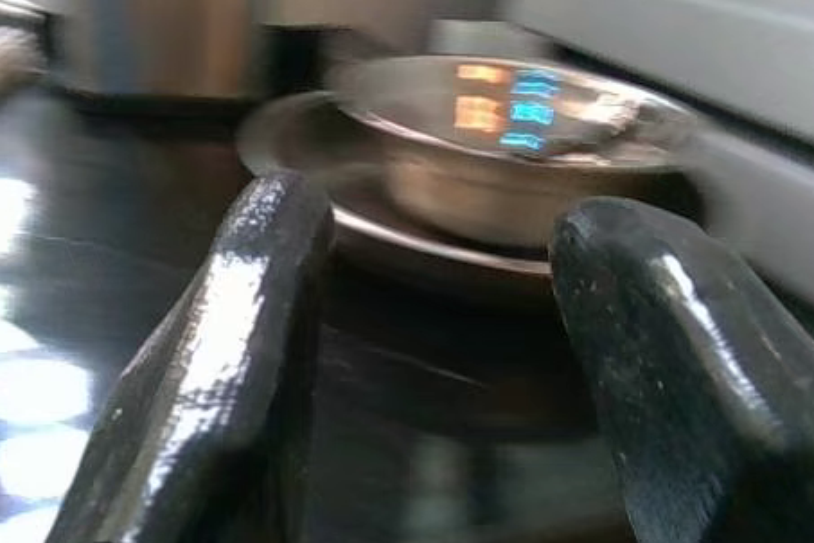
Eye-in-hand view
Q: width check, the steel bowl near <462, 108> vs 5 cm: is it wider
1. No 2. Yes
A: 2.
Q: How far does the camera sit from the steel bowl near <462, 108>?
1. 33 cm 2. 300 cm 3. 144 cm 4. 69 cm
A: 1.
